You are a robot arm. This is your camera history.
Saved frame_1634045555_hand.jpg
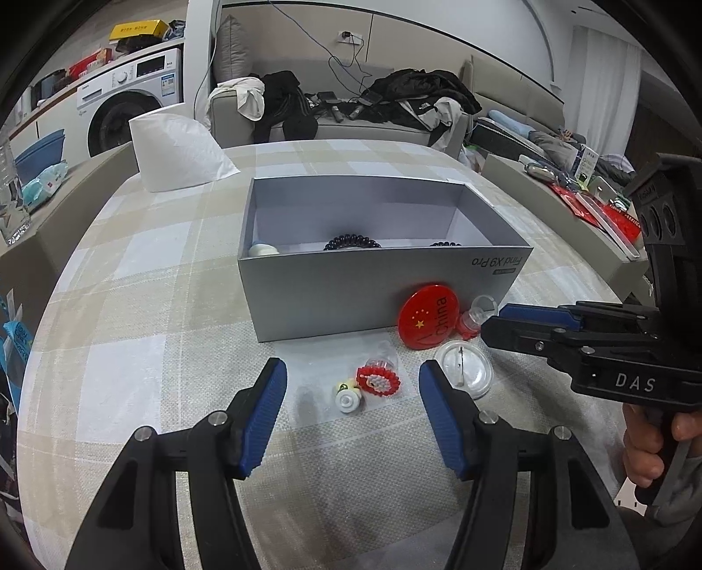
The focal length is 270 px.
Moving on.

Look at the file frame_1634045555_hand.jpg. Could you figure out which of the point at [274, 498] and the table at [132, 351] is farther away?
The table at [132, 351]
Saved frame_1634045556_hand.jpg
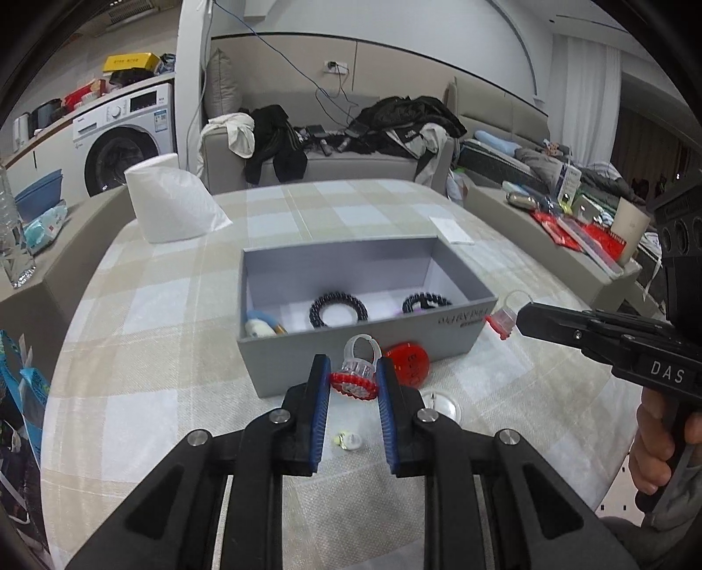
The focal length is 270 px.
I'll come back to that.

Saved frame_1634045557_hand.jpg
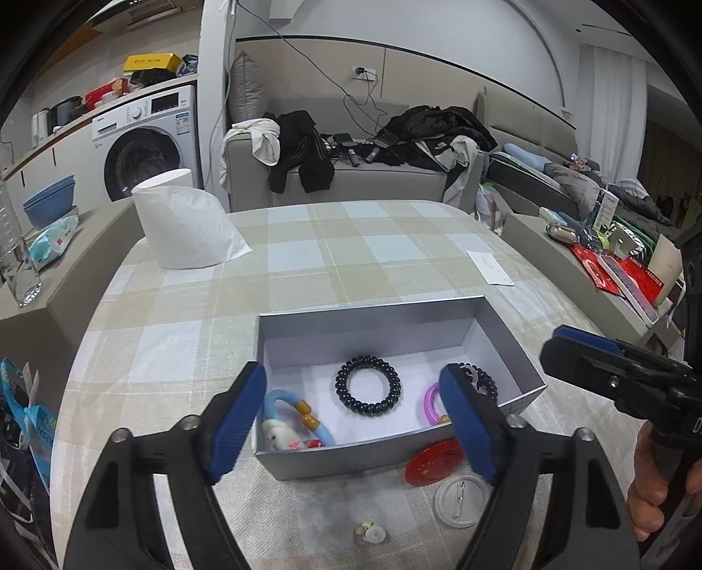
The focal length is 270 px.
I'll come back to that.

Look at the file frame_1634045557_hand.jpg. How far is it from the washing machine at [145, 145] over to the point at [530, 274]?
1514 mm
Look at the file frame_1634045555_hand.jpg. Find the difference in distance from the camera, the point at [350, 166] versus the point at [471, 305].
199 mm
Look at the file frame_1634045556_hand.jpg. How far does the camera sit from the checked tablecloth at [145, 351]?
187 mm
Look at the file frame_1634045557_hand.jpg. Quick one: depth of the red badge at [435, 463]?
138 mm
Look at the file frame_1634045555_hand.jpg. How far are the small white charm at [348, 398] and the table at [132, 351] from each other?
144 mm
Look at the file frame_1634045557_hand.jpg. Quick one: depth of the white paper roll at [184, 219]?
288 mm
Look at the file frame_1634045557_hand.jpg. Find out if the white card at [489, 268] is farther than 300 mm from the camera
Yes
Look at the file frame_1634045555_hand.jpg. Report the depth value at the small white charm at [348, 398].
131 mm
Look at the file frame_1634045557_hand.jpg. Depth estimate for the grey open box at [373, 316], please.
195 mm
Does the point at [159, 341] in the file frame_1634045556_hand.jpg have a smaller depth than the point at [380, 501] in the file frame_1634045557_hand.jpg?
No
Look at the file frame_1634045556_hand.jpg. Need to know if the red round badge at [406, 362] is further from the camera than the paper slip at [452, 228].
No
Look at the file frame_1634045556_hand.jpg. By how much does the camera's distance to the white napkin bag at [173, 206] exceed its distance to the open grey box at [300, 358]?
148 mm
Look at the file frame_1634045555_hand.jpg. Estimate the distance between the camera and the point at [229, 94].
781 mm
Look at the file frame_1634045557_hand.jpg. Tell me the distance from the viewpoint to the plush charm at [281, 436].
125 mm
